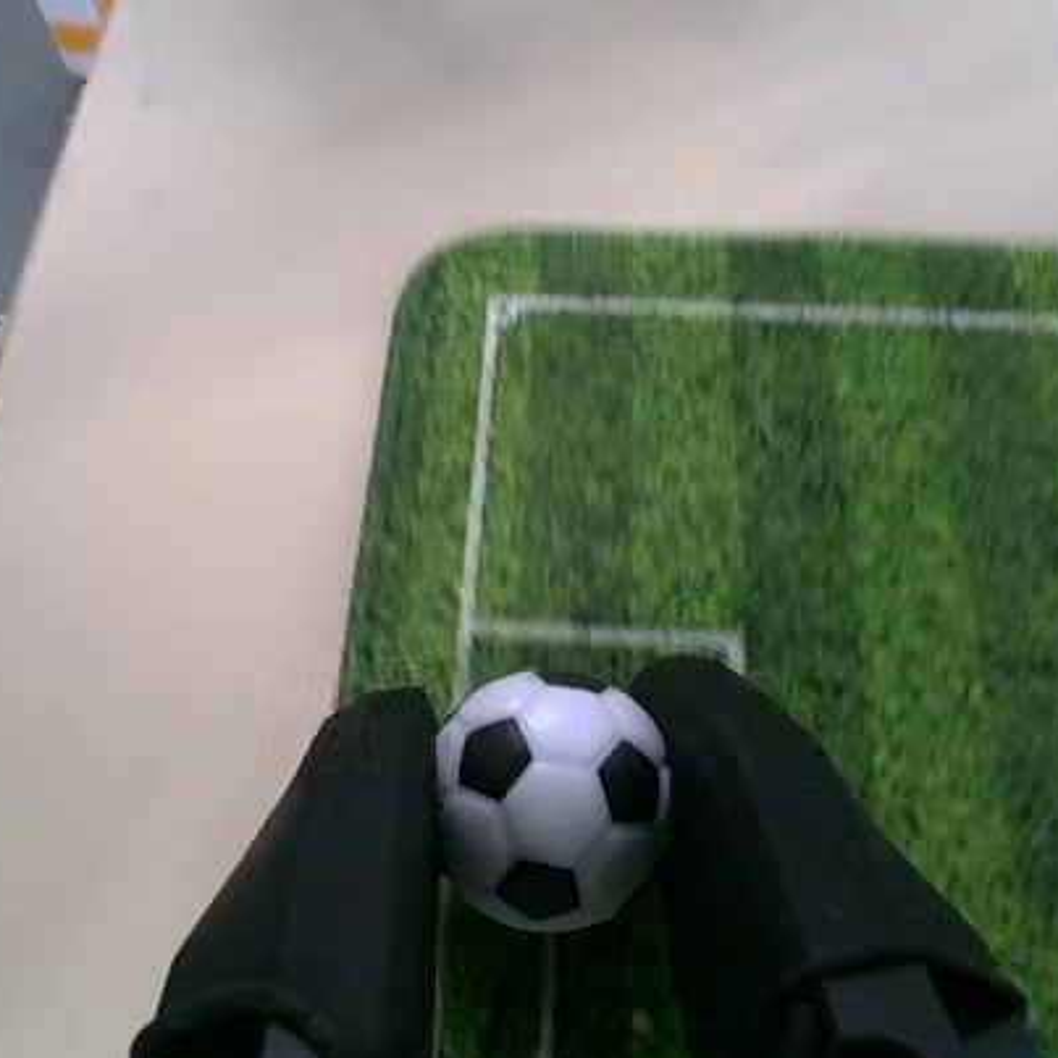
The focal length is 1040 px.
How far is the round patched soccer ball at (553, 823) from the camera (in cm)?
8.4
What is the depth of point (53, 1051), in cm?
10.0
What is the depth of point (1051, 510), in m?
0.118
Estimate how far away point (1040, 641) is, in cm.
11.1
